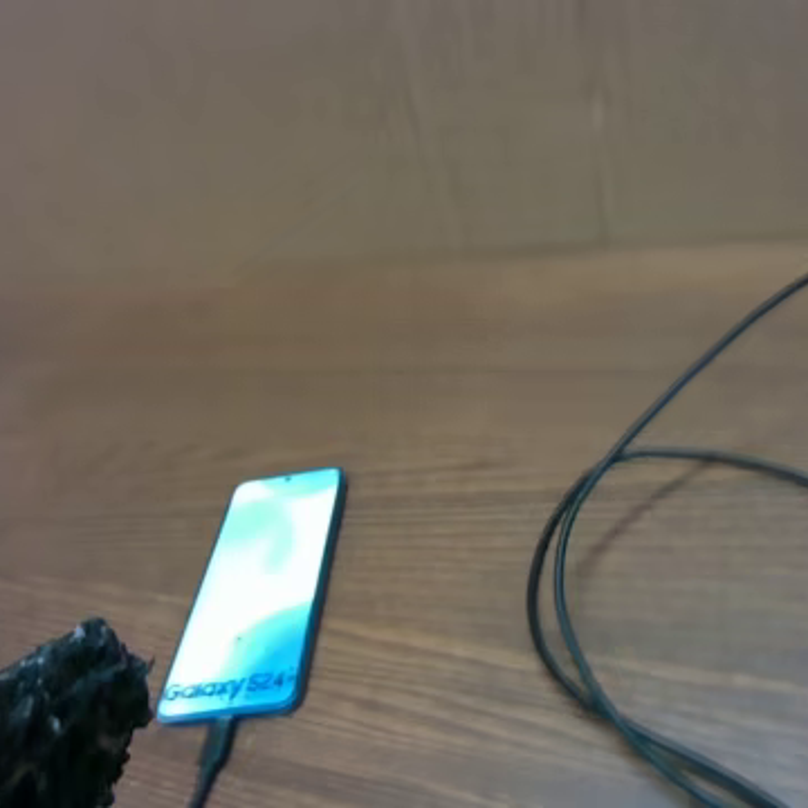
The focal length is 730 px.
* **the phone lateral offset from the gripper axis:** left 13 cm
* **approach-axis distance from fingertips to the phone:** 22 cm
